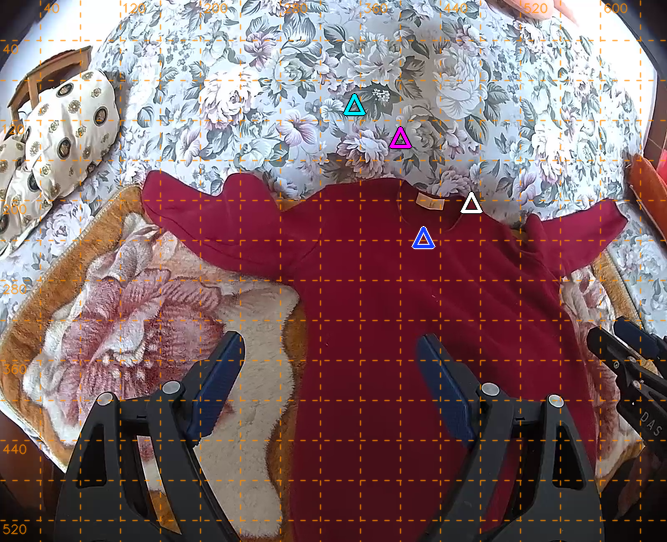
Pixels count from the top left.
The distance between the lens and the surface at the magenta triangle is 0.342 m.
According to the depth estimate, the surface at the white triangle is 0.371 m from the camera.
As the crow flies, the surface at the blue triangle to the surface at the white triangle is 0.134 m.
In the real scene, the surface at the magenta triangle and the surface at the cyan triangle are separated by 0.088 m, point to point.
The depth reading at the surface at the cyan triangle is 0.332 m.
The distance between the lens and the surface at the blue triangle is 0.332 m.
